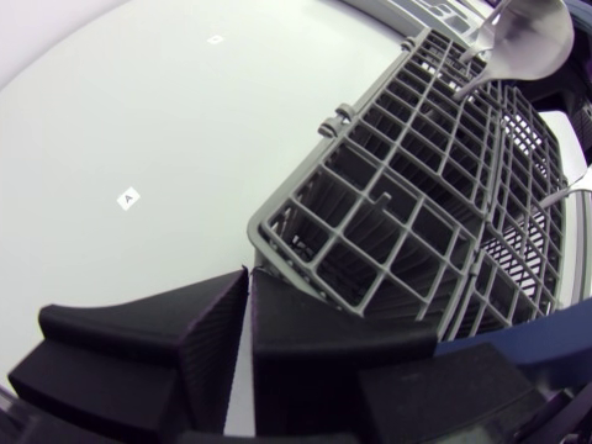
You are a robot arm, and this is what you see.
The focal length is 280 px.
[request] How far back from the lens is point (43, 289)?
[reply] 157mm
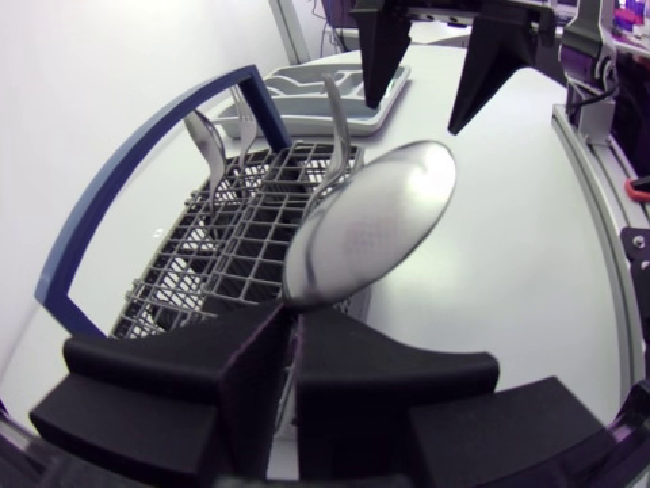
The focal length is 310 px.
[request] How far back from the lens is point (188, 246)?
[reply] 211mm
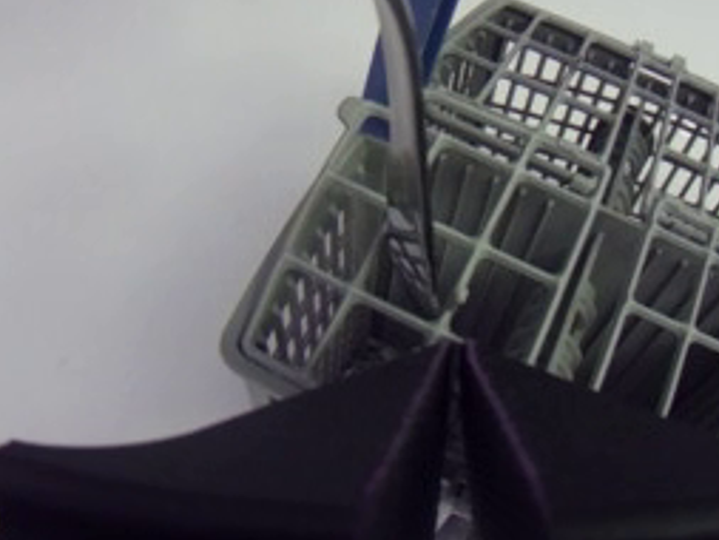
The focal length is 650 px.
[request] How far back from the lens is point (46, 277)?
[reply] 262mm
